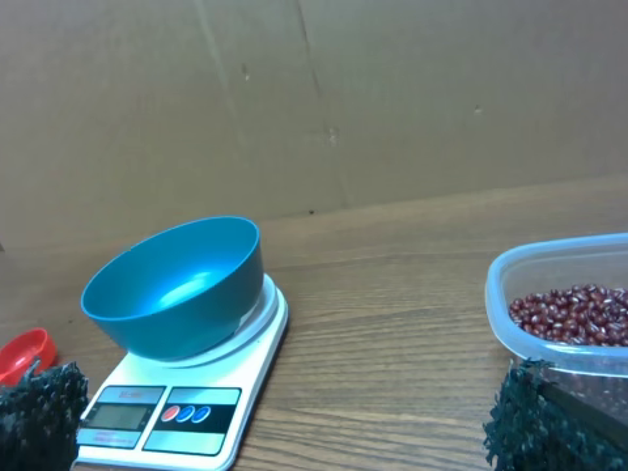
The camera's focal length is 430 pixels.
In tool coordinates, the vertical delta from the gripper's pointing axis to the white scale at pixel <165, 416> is 199 mm down.
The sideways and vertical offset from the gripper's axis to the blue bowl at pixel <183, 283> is 124 mm to the left and 172 mm down.
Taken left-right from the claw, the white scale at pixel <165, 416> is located 103 mm to the left.
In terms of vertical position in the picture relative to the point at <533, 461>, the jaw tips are further up.
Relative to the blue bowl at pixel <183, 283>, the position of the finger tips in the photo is lower.
